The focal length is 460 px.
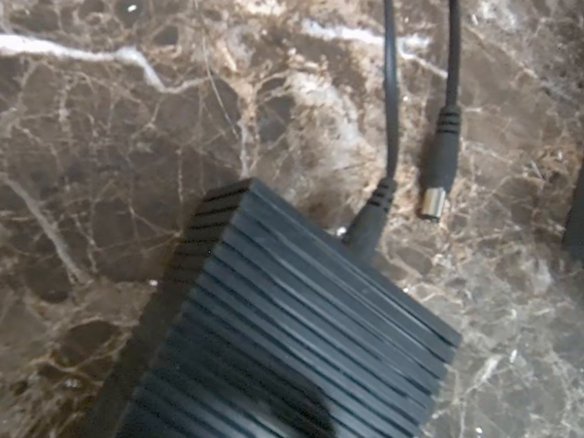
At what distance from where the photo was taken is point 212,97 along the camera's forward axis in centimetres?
12.7

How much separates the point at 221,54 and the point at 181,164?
33 millimetres

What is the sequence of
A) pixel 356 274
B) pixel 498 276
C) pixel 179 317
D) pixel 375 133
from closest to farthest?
pixel 179 317, pixel 356 274, pixel 375 133, pixel 498 276

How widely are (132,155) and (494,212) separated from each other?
12.4 cm

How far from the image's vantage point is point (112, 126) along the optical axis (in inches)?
4.41

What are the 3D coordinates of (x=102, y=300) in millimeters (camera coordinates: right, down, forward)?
(-47, 19, 108)

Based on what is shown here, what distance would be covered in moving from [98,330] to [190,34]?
0.258ft

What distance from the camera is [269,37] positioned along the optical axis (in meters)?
0.14

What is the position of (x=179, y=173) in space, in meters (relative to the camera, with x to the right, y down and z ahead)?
(-0.031, -0.011, 0.120)

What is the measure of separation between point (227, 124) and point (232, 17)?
30 millimetres

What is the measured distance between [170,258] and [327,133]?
6.0 centimetres

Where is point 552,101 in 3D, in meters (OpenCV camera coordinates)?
(0.090, -0.040, 0.196)

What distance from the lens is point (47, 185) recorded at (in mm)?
103

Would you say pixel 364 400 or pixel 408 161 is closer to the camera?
pixel 364 400

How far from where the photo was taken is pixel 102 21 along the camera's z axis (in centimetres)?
11.2

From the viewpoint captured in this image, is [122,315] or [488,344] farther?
[488,344]

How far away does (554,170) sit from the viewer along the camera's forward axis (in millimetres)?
193

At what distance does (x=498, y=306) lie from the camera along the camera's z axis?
0.17m

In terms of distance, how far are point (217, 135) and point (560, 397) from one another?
0.14 m

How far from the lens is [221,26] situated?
130 mm

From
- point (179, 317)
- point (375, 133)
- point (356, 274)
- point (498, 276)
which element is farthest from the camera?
point (498, 276)

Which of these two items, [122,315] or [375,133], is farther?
[375,133]

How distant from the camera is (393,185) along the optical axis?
5.29 inches
